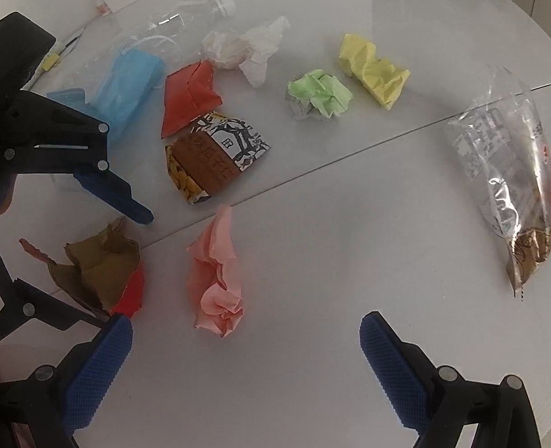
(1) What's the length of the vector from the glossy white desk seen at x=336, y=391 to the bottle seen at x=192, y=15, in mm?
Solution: about 356 mm
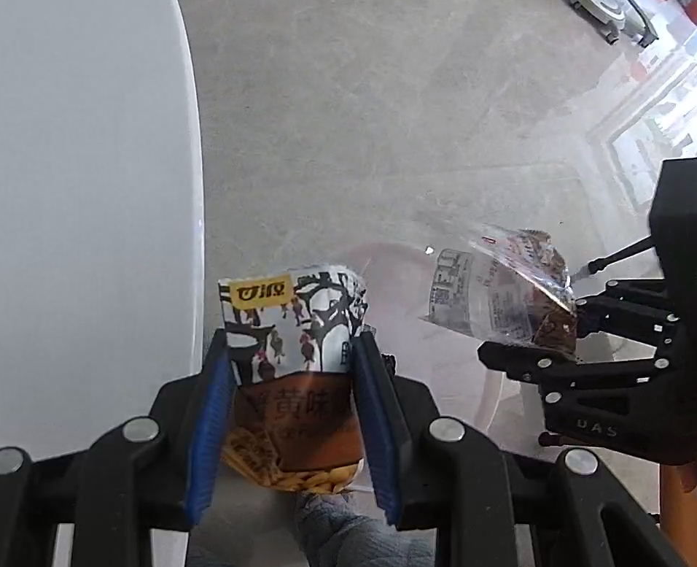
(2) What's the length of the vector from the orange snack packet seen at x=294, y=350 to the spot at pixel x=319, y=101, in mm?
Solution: about 1121 mm
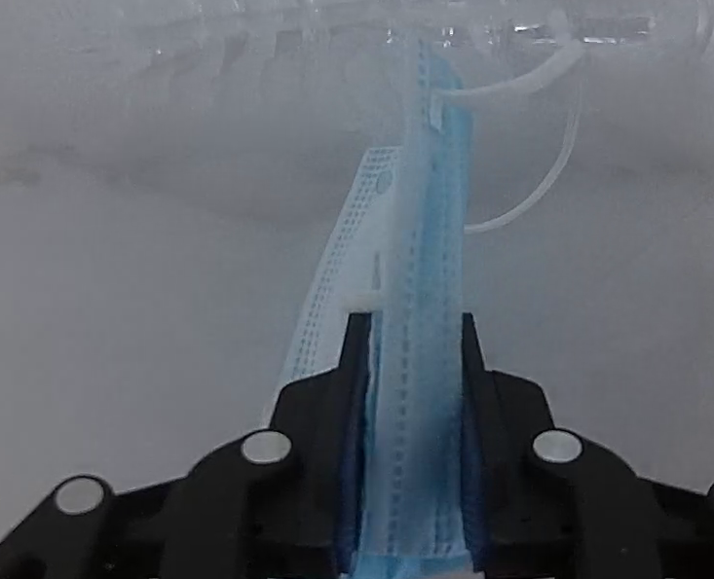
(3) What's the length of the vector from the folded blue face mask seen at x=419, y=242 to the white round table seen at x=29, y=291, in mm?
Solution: about 136 mm
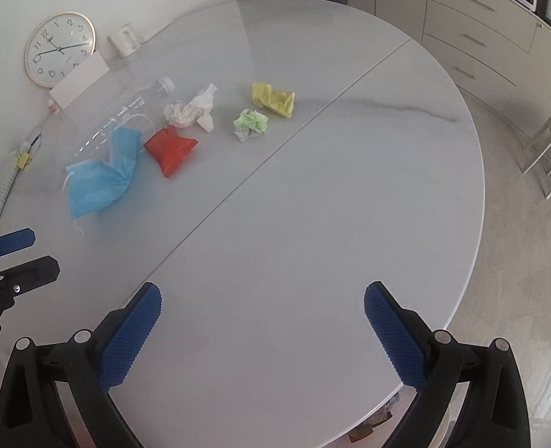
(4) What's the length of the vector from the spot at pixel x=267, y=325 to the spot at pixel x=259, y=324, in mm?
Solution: about 7 mm
